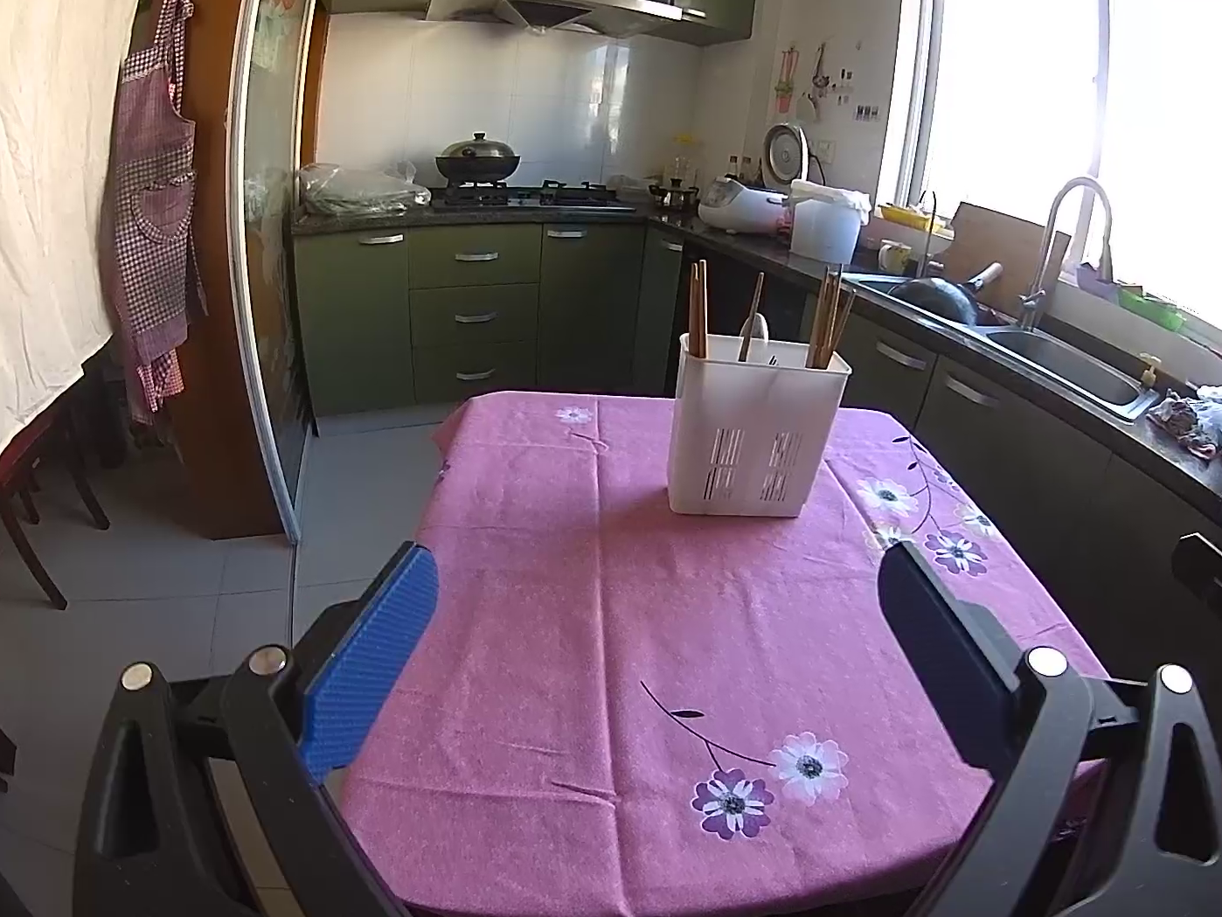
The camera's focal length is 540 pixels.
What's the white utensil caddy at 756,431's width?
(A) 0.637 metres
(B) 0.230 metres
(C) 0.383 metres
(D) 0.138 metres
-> (D)
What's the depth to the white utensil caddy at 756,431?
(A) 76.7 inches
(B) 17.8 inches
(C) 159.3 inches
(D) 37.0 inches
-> (B)
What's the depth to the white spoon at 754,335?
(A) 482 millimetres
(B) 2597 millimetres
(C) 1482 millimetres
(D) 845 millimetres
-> (A)
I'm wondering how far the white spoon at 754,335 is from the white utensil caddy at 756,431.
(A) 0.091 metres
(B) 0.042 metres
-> (A)
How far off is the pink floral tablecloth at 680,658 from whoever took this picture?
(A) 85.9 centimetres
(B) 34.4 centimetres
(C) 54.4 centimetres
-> (B)
